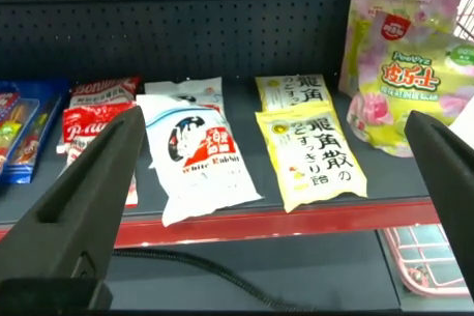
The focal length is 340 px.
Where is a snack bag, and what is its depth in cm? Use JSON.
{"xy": [313, 160], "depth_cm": 50.2}
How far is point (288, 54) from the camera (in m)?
0.619
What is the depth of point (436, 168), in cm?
10.9
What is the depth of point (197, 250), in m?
0.800
